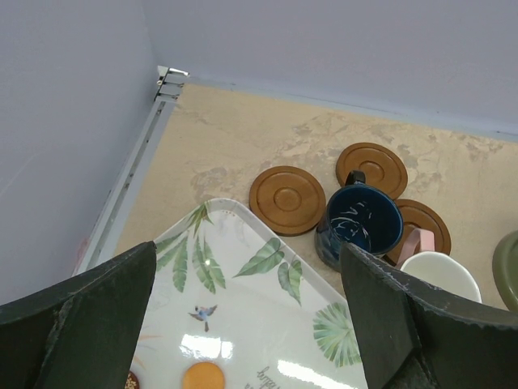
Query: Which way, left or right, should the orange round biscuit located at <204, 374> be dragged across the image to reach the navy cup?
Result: right
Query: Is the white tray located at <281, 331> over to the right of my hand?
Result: yes
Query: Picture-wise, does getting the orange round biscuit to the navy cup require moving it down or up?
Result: up
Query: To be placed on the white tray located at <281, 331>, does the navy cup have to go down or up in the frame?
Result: down
